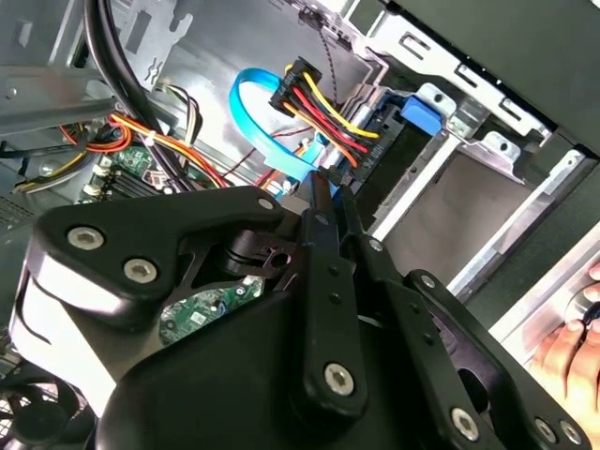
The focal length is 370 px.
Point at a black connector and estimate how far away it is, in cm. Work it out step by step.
Location: (294, 77)
Edge pixels: (278, 110), (311, 64)
Size in pixels = √((311 - 278)² + (110 - 64)²) = 57 px
Actual size ≈ 2.4 cm
Depth = focal length × actual size / size in pixels = 370 × 2.4 / 57 = 15.6 cm
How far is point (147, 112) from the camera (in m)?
0.222
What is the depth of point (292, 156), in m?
0.165
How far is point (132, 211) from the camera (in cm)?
8.2
